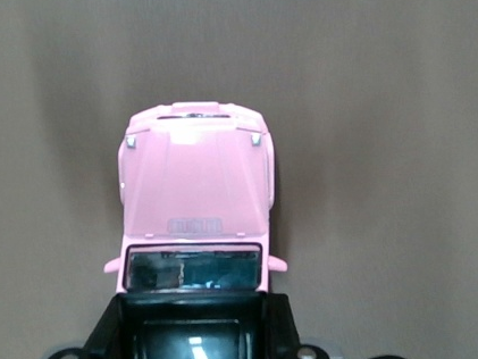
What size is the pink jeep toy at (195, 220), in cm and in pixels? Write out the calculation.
Physical size ≈ 5.6 cm
Edges: (195, 102), (195, 290)
Size in pixels = 290 − 102 = 188 px
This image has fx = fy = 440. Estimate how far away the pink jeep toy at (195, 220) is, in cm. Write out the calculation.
Depth = focal length × physical size ÷ size in pixels = 440 × 5.6 ÷ 188 = 13.1 cm
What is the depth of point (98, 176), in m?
0.16
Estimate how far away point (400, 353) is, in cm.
17.7
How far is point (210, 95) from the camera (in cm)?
16.0
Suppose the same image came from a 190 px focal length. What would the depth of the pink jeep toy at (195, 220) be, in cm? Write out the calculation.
Depth = focal length × physical size ÷ size in pixels = 190 × 5.6 ÷ 188 = 5.7 cm
